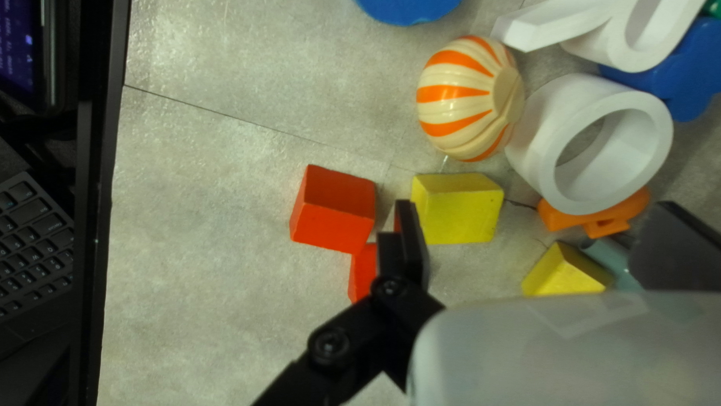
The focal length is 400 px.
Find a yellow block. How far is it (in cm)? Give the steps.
Pixel: (456, 209)
Edge pixels: (456, 173), (458, 243)
Size in the image = sqrt((458 - 456)^2 + (243 - 173)^2) = 70 px
True size ≈ 3.8 cm
Distance from the camera = focal length * true size / size in the image = 400 * 3.8 / 70 = 21.7 cm
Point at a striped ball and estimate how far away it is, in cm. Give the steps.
Pixel: (460, 98)
Edge pixels: (450, 157), (488, 38)
Size in the image = sqrt((488 - 450)^2 + (157 - 38)^2) = 125 px
True size ≈ 5.3 cm
Distance from the camera = focal length * true size / size in the image = 400 * 5.3 / 125 = 17.0 cm
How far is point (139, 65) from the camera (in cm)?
19.0
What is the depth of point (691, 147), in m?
0.244
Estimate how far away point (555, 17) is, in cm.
16.4
